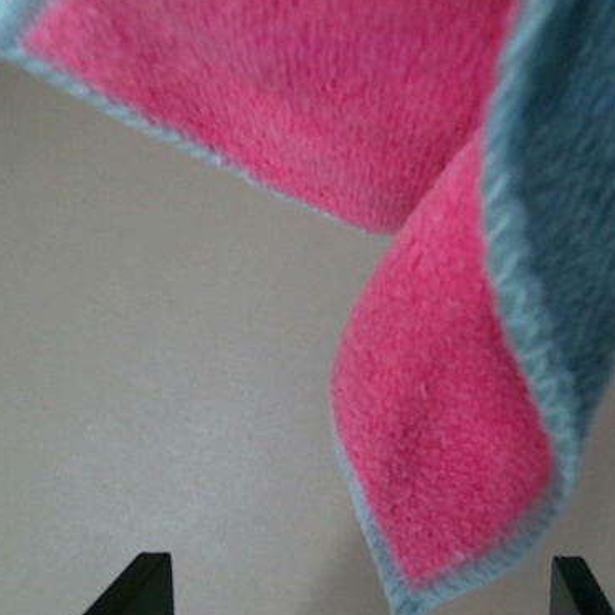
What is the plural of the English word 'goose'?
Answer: Geese
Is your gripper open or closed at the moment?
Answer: It's open.
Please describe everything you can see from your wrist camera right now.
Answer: A fuzzy cloth, bright pink on one side and blue on the other with a stitched blue border, hangs into view from the top and right. Behind it is a plain greyish-beige surface. Two dark gripper tips show at the bottom edge, spread apart.
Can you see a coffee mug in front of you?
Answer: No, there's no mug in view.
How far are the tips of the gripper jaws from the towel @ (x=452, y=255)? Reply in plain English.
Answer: Looks like 9.6 cm.
